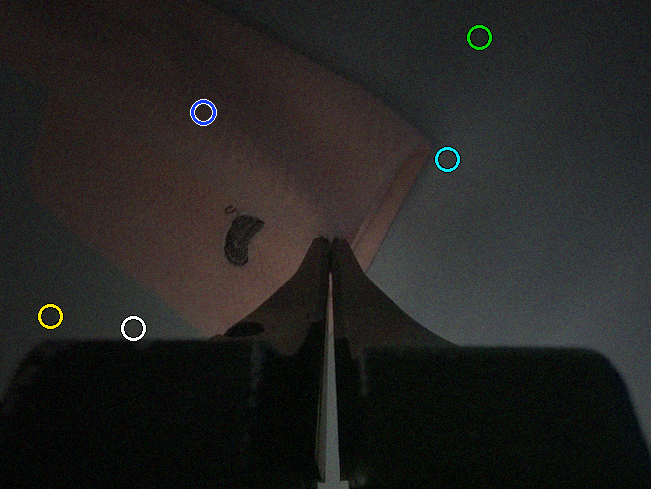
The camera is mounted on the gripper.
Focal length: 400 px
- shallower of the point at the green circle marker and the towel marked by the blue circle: towel marked by the blue circle
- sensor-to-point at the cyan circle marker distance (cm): 22.3
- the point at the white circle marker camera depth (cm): 27.8
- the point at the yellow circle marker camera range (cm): 30.3
